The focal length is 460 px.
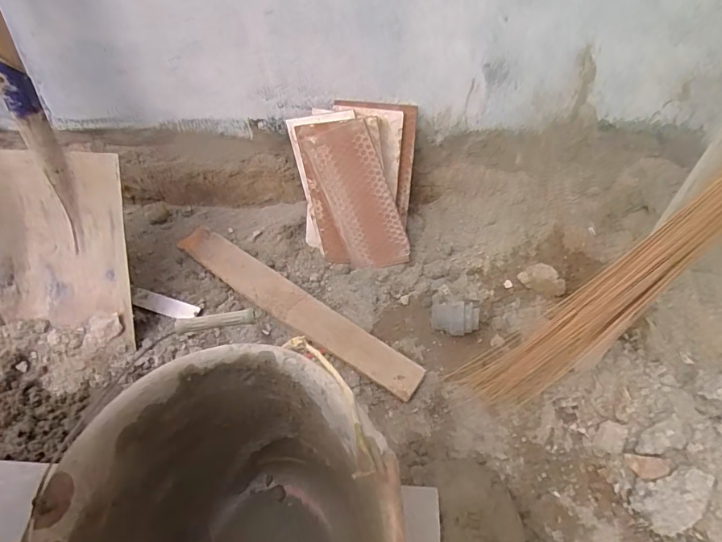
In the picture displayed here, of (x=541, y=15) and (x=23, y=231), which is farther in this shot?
(x=23, y=231)

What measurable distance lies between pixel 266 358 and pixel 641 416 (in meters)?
0.514

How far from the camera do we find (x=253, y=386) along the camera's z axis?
442mm

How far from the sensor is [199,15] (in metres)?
0.638

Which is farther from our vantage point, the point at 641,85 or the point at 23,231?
the point at 23,231

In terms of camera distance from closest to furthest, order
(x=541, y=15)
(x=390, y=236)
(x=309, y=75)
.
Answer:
(x=541, y=15)
(x=309, y=75)
(x=390, y=236)

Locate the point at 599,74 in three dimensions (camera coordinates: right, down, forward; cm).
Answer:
(34.2, -28.1, 65.3)

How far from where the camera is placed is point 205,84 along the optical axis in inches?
28.18

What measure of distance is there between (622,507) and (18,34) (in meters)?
1.067

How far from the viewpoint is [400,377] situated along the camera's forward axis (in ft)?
2.185

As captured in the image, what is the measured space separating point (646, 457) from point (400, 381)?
326 mm

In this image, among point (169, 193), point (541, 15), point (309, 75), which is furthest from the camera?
point (169, 193)

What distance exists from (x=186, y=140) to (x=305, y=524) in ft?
2.051

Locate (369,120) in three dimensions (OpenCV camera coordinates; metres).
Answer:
(0.013, -0.226, 0.686)

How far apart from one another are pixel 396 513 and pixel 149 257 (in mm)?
664

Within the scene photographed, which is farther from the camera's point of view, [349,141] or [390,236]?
[390,236]

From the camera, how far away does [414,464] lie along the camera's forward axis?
0.581 m

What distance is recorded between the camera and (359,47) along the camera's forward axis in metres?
0.666

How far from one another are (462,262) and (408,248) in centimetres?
10.0

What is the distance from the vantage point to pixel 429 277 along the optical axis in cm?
79.2

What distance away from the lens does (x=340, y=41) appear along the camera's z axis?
0.663m

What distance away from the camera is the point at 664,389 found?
62.2cm

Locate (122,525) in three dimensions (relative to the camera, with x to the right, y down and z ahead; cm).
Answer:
(-20.7, 22.1, 39.7)
